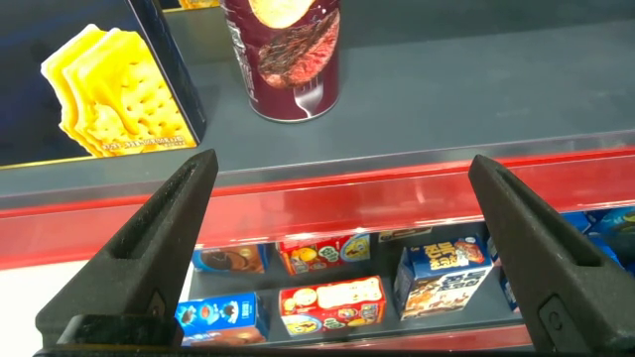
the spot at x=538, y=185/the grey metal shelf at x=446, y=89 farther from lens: the grey metal shelf at x=446, y=89
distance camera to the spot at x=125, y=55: 16 cm
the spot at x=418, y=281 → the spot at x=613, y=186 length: 24 cm
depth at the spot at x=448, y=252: 41 cm
